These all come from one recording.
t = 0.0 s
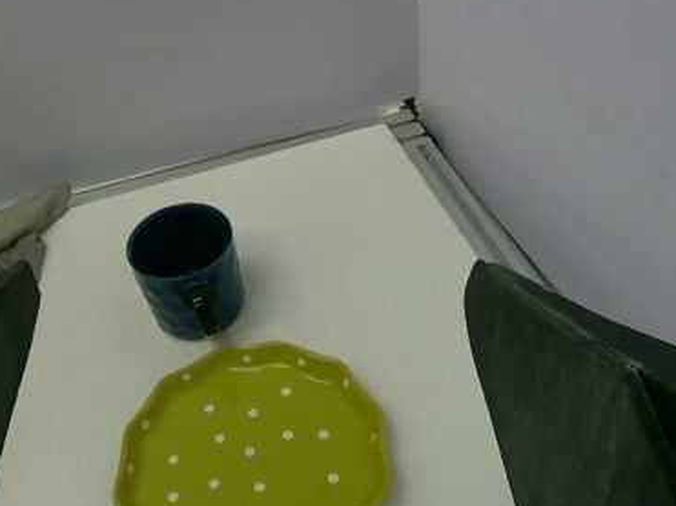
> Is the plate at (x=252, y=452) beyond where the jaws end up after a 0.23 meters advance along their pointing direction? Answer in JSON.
{"result": false}
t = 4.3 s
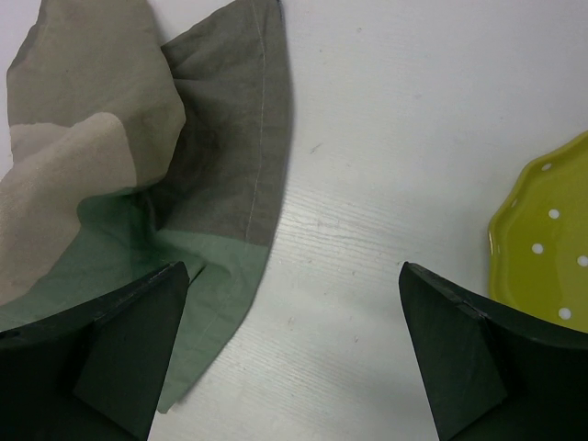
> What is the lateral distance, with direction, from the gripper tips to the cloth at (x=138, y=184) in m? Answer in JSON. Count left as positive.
{"left_m": 0.107}
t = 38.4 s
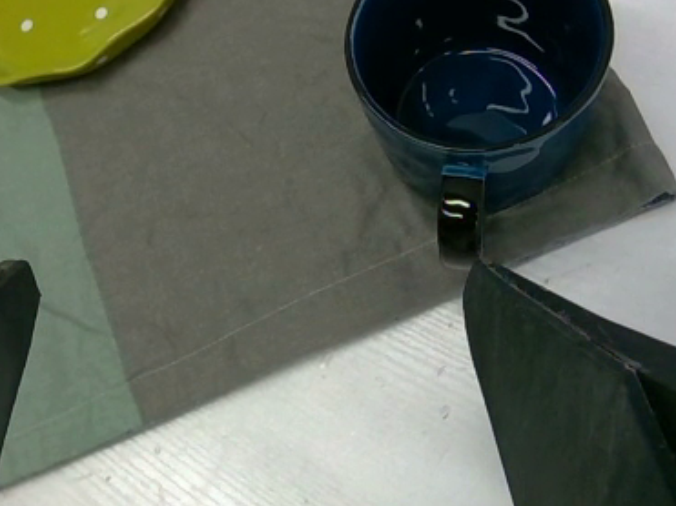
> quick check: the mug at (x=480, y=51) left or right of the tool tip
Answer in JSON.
{"result": "right"}
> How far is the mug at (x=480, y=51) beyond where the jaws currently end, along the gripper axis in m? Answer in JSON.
{"result_m": 0.171}
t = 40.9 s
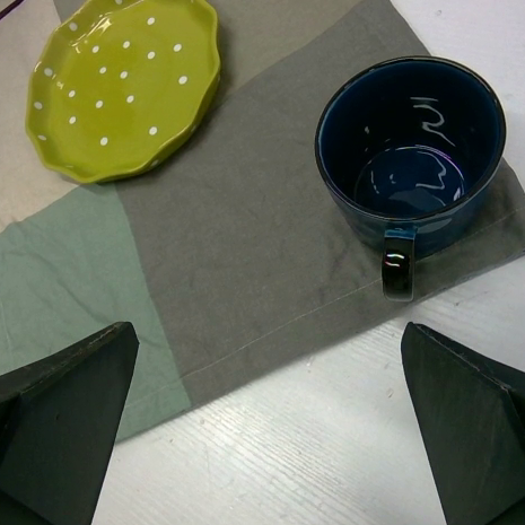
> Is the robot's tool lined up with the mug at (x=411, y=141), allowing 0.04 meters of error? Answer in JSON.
{"result": false}
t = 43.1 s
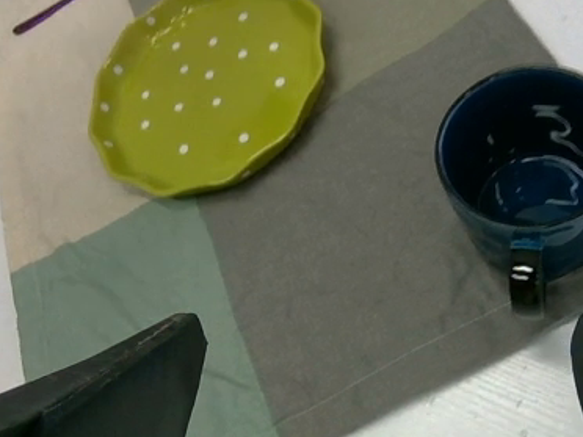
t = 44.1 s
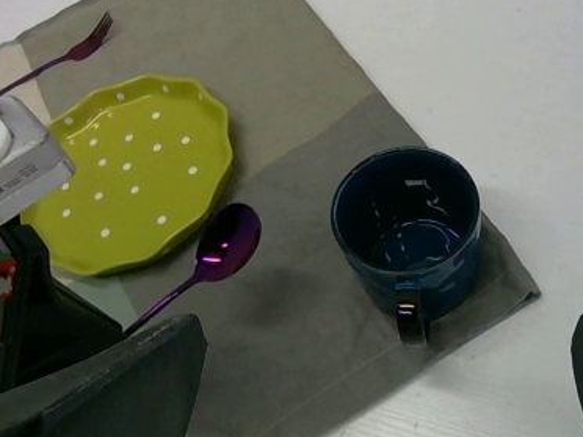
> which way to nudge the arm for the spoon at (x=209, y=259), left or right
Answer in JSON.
{"result": "left"}
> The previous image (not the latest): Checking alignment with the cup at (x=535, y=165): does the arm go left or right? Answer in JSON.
{"result": "right"}
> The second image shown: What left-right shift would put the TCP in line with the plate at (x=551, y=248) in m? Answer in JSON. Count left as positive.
{"left_m": -0.186}
